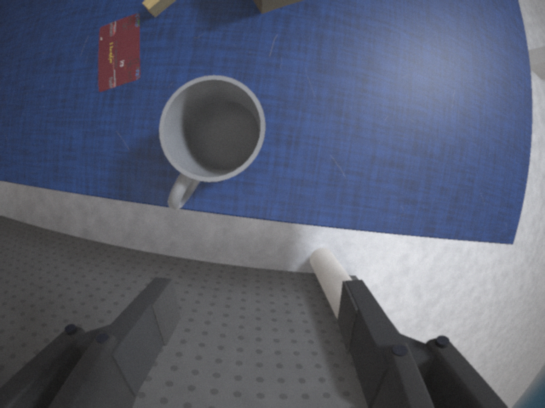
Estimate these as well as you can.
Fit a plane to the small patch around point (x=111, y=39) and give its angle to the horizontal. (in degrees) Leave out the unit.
0

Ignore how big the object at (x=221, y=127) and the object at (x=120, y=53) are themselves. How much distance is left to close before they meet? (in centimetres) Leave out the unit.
7.7

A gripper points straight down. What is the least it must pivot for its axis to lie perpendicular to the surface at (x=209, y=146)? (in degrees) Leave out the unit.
0

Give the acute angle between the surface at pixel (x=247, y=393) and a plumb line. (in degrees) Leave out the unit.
0

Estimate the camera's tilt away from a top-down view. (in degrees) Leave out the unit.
12

